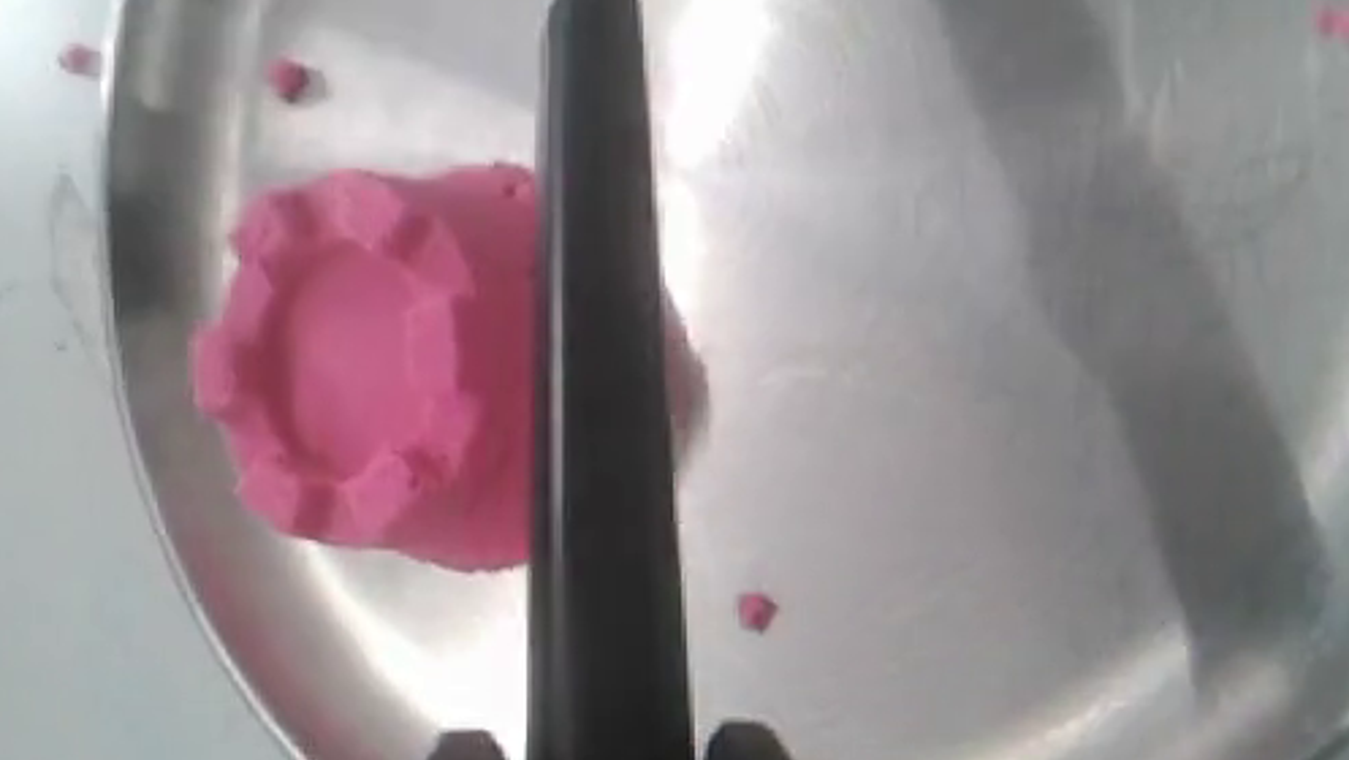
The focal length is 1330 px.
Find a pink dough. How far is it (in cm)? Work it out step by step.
Pixel: (375, 365)
Endpoints: (363, 172), (363, 549)
Size in pixels = 549 - 172 = 377 px
Actual size: about 6.2 cm
Distance = focal length * actual size / size in pixels = 1330 * 6.2 / 377 = 21.9 cm
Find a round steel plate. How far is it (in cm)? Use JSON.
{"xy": [1013, 739], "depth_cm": 20.1}
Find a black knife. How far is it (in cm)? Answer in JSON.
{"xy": [603, 359], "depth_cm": 12.8}
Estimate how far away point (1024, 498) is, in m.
0.202
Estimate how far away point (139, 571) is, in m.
0.323
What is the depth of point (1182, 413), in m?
0.191
